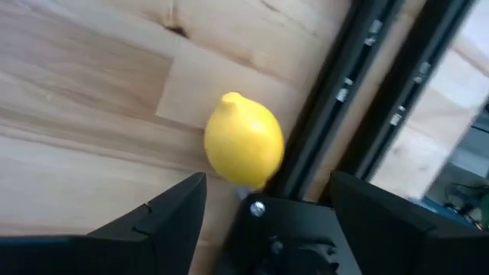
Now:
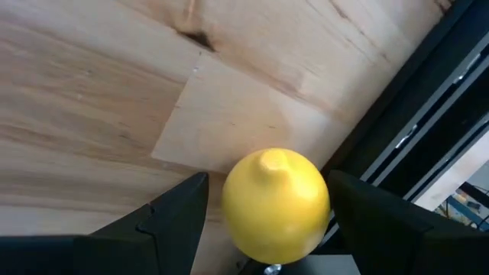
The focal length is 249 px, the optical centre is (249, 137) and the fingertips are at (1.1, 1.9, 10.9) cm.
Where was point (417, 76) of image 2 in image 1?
[343, 46]
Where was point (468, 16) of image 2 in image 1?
[367, 0]
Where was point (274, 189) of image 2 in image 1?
[230, 114]
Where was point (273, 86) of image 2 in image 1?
[236, 61]
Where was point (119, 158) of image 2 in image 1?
[135, 115]
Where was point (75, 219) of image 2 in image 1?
[104, 165]
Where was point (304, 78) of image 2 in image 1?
[256, 54]
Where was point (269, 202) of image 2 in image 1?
[229, 123]
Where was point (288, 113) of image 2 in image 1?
[250, 81]
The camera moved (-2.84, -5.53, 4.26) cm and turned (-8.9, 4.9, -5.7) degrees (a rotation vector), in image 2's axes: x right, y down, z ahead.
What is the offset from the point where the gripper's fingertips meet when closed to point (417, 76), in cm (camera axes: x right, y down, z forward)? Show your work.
In image 1: (343, 46)
Lens distortion: small
With the camera's turn undone = (343, 46) rotated by (8.9, -4.9, 5.7) degrees = (336, 12)
Parallax in x = 336 − 417 = -81 px
Pixels from centre = 336 − 249 = 87 px
Depth = (focal length × move right − pixels from centre × move ahead) ÷ parallax = (249 × (-2.84) − 87 × 4.26) ÷ (-81) = (-707.16 − 370.62) ÷ (-81) = -1077.78 ÷ (-81) = 13.3 cm
Right of the camera = (x − centre x) × depth ÷ focal length = (417 − 249) × 13.3 ÷ 249 = 9.0 cm
Down from the camera = (y − centre y) × depth ÷ focal length = (76 − 137) × 13.3 ÷ 249 = -3.3 cm
Offset = (right, down, depth) − fingertips = (9.0, -3.3, 13.3) − (1.1, 1.9, 10.9) = (7.9, -5.2, 2.4) cm
Would closing now pinch that exact spot? no
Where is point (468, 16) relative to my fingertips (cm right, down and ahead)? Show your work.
In image 1: (367, 0)
Lens distortion: small
With the camera's turn undone = (367, 0) rotated by (8.9, -4.9, 5.7) degrees = (368, -36)
Parallax in x = 368 − 468 = -100 px
Pixels from centre = 368 − 249 = 119 px
Depth = (focal length × move right − pixels from centre × move ahead) ÷ parallax = (249 × (-2.84) − 119 × 4.26) ÷ (-100) = (-707.16 − 506.94) ÷ (-100) = -1214.1 ÷ (-100) = 12.1 cm
Right of the camera ≈ 10.8 cm
Down from the camera ≈ -6.0 cm
Offset = (right, down, depth) − fingertips = (10.8, -6.0, 12.1) − (1.1, 1.9, 10.9) = (9.7, -7.9, 1.2) cm
Would closing now pinch that exact spot? no
